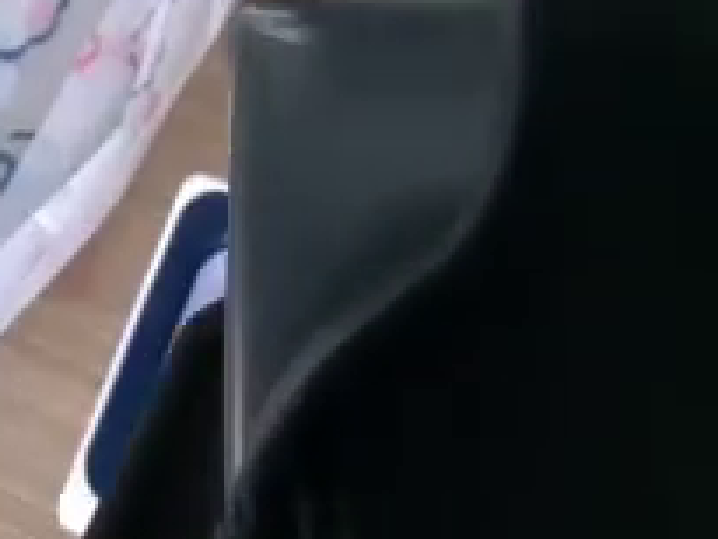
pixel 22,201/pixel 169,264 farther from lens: pixel 22,201
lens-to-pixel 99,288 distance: 0.384 meters
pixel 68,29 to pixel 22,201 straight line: 0.065 meters
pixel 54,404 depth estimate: 0.375 meters
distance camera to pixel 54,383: 0.377 meters
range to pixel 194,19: 0.364 meters
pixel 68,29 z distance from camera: 0.411 meters
